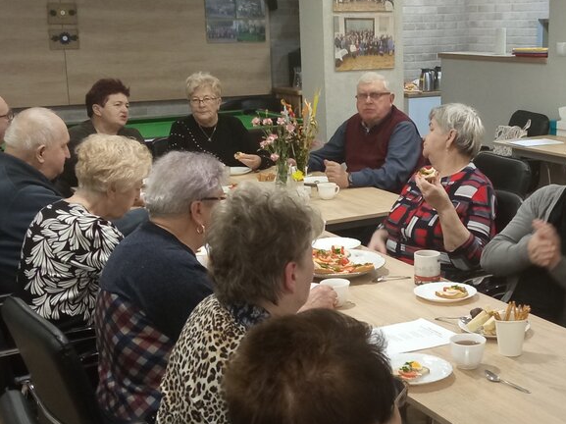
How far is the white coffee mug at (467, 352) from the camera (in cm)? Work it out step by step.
Opposite edges: (467, 333), (467, 370)
Actual size ≈ 9.5 cm
Size in pixels = 370 − 333 = 37 px
Focal length ≈ 920 px
Distance from the camera = focal length × actual size ÷ size in pixels = 920 × 9.5 ÷ 37 = 236.2 cm
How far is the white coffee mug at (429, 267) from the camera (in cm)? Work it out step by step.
Opposite edges: (427, 249), (427, 282)
Actual size ≈ 10.8 cm
Size in pixels = 282 − 249 = 33 px
Distance from the camera = focal length × actual size ÷ size in pixels = 920 × 10.8 ÷ 33 = 301.1 cm
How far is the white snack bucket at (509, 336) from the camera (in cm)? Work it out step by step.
Opposite edges: (511, 320), (511, 357)
Actual size ≈ 9.9 cm
Size in pixels = 357 − 320 = 37 px
Distance from the camera = focal length × actual size ÷ size in pixels = 920 × 9.9 ÷ 37 = 246.2 cm
